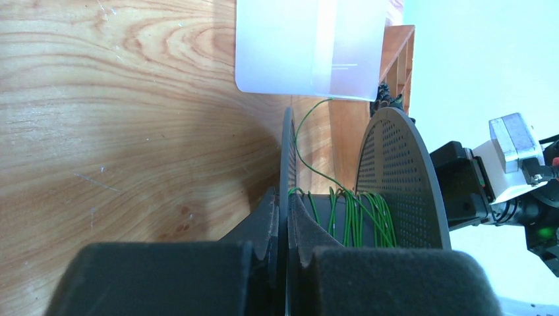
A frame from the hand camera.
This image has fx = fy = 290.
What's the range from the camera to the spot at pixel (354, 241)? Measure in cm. I'd say 15.9 cm.
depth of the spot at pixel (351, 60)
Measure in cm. About 31.4 cm from the camera.
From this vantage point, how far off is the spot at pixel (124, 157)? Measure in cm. 13.2 cm from the camera.
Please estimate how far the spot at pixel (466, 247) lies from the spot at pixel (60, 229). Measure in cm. About 93.7 cm apart.
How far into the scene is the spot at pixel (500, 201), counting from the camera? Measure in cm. Roughly 27.5 cm.
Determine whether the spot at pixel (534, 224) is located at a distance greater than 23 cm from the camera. Yes.
